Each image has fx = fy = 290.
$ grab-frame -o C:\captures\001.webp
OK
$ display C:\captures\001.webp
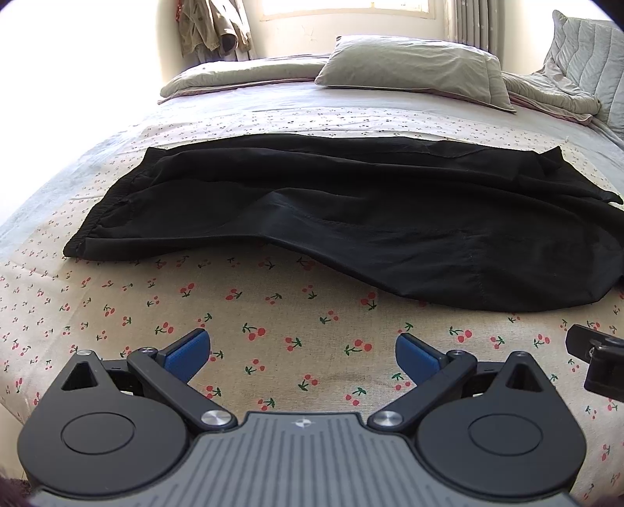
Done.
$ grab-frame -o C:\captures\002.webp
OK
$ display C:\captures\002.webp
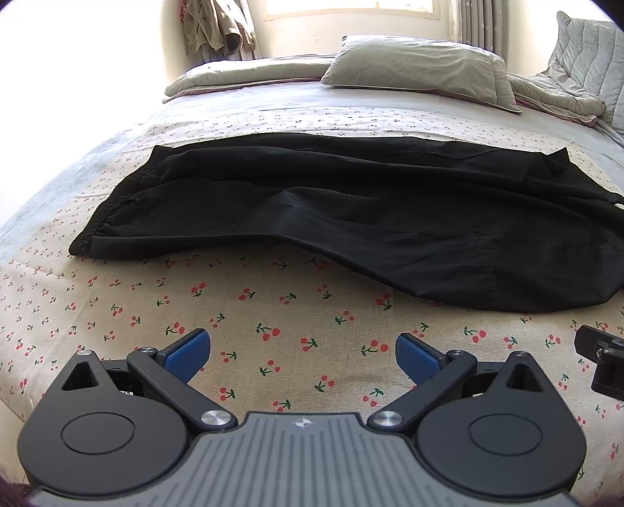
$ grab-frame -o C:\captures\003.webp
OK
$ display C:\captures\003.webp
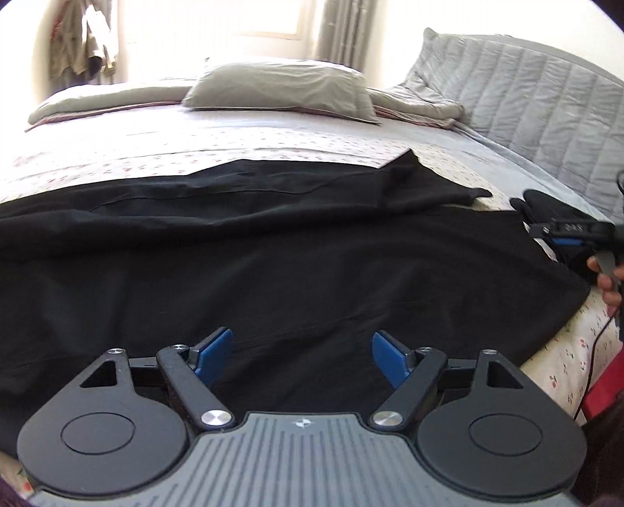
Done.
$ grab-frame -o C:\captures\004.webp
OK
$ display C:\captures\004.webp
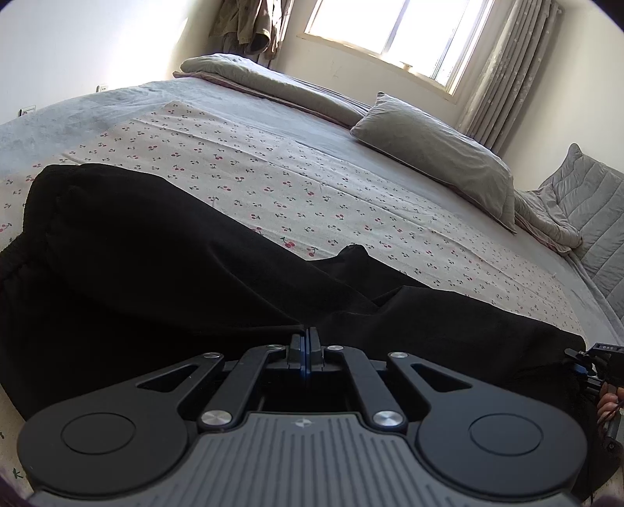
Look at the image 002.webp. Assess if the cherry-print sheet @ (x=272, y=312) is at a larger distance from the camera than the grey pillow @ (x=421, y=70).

no

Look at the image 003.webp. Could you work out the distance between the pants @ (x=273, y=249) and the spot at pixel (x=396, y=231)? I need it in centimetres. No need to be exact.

15 centimetres

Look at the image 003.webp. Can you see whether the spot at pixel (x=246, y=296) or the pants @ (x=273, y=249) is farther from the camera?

the pants @ (x=273, y=249)

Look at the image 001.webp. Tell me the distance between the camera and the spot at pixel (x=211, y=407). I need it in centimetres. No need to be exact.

6 centimetres

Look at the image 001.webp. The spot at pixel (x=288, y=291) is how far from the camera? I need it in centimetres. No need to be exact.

24 centimetres

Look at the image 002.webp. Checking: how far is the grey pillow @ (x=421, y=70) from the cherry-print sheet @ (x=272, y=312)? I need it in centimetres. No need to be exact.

92 centimetres

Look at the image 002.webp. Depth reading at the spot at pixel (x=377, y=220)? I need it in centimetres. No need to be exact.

28 centimetres

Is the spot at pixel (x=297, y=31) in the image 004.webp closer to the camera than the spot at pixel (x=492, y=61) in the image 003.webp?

no

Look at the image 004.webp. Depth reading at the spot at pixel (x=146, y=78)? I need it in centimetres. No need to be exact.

136 centimetres

